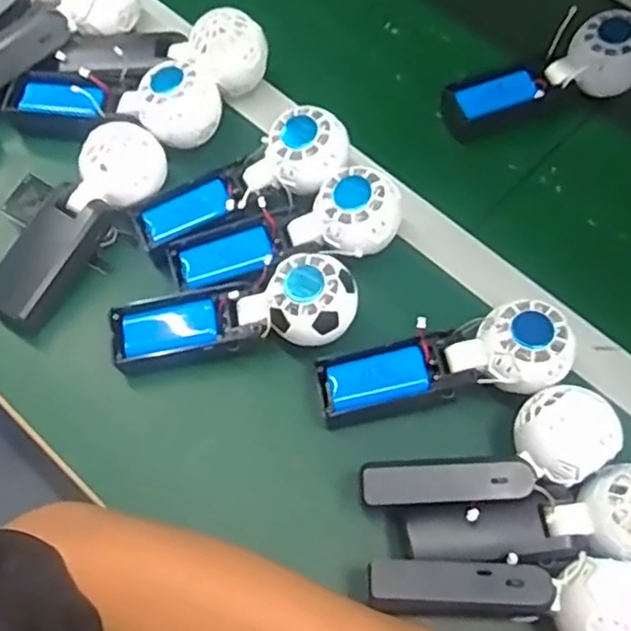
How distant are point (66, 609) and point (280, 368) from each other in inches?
8.45

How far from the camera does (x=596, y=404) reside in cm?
42.1

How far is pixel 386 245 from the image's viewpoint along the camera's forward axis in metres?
0.511

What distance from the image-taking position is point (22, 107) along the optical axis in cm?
56.0

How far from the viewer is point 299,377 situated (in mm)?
492

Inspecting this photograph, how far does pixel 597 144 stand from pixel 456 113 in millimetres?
122

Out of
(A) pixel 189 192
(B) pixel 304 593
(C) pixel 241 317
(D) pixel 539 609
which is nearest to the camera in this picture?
(D) pixel 539 609

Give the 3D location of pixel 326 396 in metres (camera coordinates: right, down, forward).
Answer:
(0.007, 0.056, 0.465)

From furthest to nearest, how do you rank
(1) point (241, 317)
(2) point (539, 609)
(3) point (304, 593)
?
1. (1) point (241, 317)
2. (3) point (304, 593)
3. (2) point (539, 609)

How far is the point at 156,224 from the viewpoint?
1.695ft

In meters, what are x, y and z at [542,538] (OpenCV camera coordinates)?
(0.137, 0.135, 0.406)

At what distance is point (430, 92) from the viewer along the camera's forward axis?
0.617m

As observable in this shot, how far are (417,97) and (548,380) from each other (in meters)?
0.299

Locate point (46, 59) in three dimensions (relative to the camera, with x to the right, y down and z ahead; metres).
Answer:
(-0.219, -0.207, 0.570)

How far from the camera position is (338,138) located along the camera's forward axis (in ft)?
1.693

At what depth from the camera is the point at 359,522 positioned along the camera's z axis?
0.453 metres

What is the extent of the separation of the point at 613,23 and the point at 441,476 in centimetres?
40.2

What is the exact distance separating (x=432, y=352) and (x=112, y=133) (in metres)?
0.289

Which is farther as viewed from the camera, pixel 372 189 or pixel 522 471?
pixel 372 189

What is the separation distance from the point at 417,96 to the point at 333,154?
0.150 meters

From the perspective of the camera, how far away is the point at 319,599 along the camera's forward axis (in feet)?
1.410

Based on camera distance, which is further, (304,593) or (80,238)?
(80,238)
